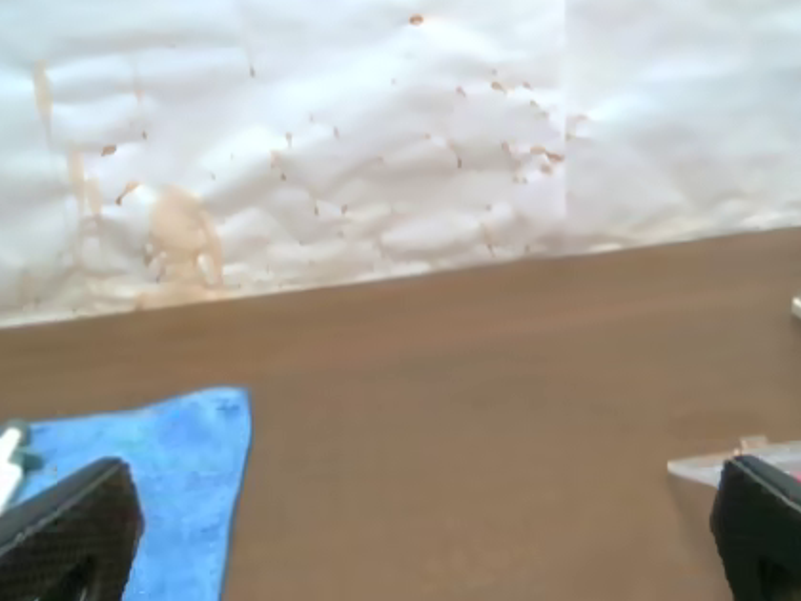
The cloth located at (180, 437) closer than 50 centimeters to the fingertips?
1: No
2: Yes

2

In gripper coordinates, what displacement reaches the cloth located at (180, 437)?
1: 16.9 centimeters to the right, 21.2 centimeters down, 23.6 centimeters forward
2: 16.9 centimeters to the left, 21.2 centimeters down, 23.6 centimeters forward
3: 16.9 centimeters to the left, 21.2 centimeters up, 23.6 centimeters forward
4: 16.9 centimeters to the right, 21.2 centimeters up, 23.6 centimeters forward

2

